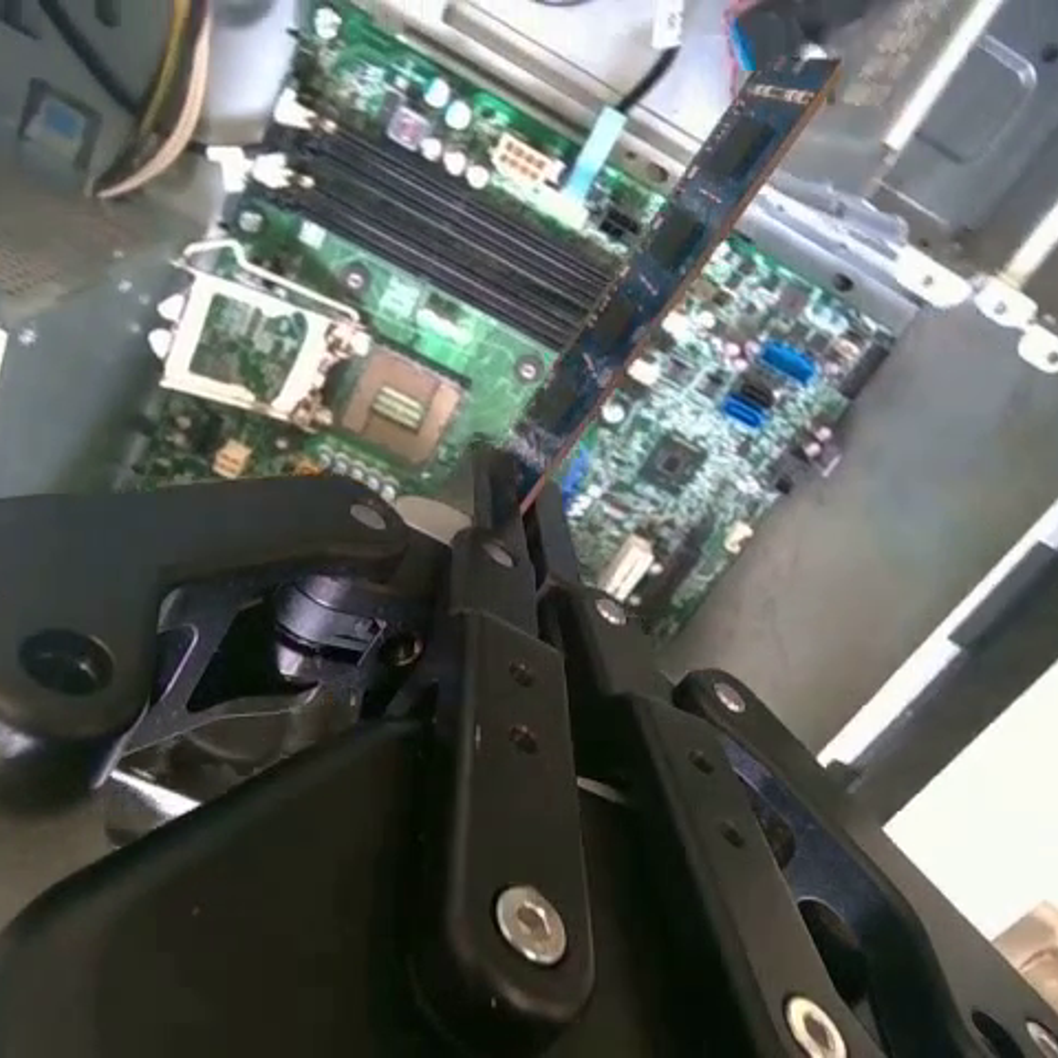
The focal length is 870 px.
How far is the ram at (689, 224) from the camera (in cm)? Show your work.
Real size ≈ 7.6 cm
Opposite edges: (524, 455), (804, 65)
Size in the image = √((804 − 524)² + (455 − 65)²) = 480 px
Distance from the camera = focal length × real size / size in the image = 870 × 7.6 / 480 = 13.8 cm
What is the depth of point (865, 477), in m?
0.321
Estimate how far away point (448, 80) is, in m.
0.298
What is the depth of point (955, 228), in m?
0.326
